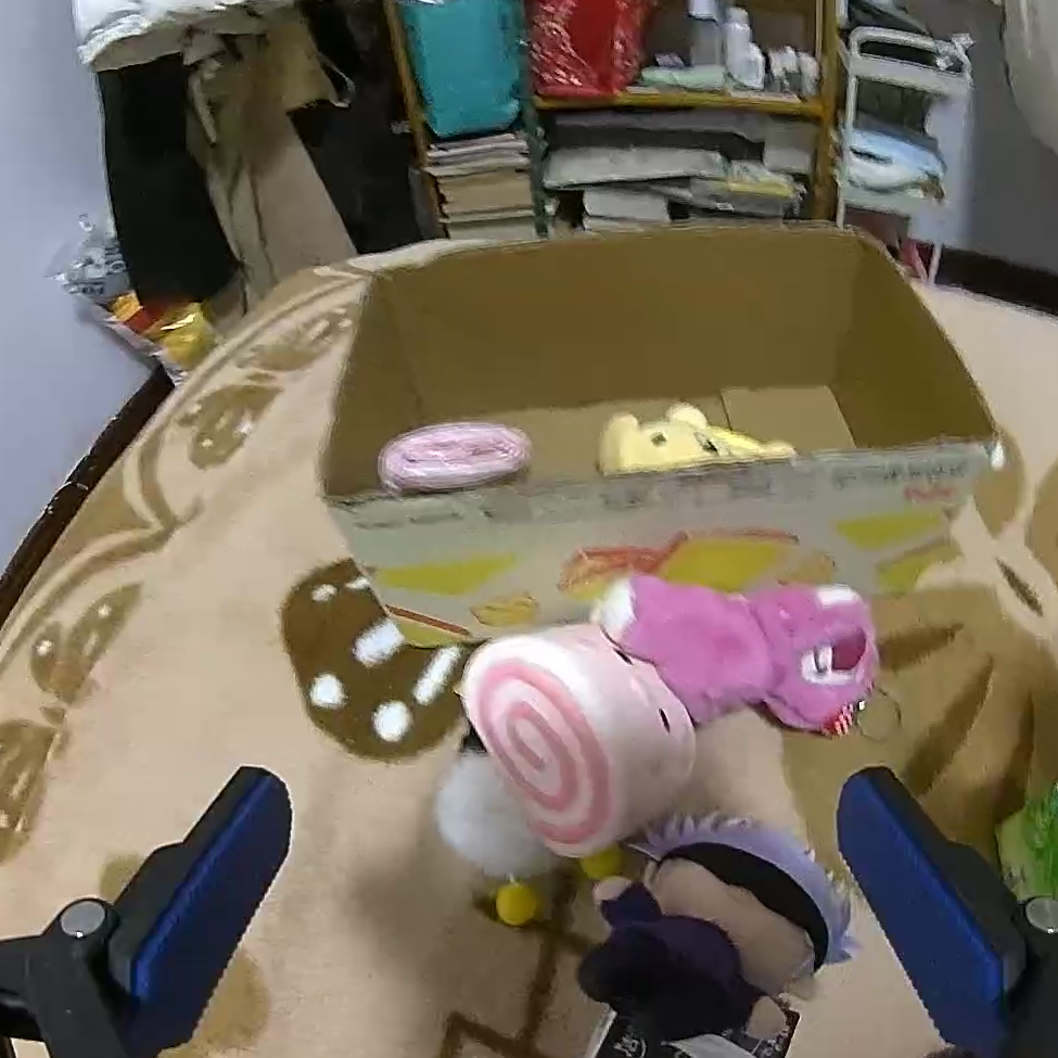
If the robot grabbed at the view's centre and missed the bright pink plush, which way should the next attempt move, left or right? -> right
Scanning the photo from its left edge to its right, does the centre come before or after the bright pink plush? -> before
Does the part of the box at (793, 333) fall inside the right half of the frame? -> yes
